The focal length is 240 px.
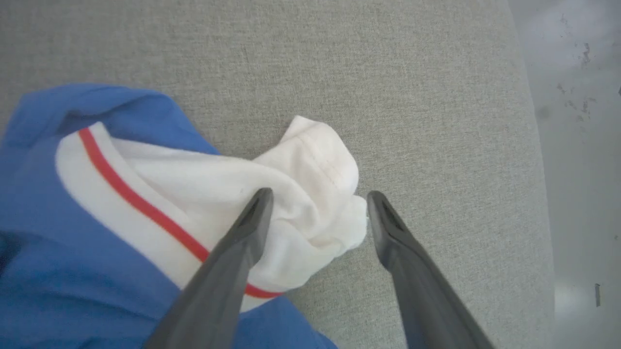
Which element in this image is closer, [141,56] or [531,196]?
[141,56]

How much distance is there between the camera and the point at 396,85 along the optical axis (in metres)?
0.166

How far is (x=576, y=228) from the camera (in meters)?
0.225

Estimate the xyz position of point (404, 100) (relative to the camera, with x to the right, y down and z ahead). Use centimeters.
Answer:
(6.6, -5.0, 16.7)

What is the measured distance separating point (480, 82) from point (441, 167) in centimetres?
8.5

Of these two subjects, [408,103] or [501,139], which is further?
[501,139]

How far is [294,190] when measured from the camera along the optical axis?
0.114m

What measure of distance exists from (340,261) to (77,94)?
0.507 ft

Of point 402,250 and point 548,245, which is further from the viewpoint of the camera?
point 548,245

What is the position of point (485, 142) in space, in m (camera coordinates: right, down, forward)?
(0.140, -0.024, 0.189)

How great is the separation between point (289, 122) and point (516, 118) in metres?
0.202

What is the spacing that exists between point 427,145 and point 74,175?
0.648 ft

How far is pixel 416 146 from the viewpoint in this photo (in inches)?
6.58

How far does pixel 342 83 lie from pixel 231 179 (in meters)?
0.094

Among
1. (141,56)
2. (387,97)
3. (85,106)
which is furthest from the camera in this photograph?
(387,97)

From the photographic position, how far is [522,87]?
209 mm

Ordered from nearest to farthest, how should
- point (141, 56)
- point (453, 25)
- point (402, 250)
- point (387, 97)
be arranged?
point (402, 250) < point (141, 56) < point (387, 97) < point (453, 25)

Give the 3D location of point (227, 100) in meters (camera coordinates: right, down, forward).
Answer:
(-0.046, -0.040, 0.133)

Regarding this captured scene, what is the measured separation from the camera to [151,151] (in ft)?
0.361

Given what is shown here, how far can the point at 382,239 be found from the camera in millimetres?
83

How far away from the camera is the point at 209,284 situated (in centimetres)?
6.3

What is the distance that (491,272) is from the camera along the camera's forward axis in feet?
0.598

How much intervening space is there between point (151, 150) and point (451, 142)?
0.632 ft
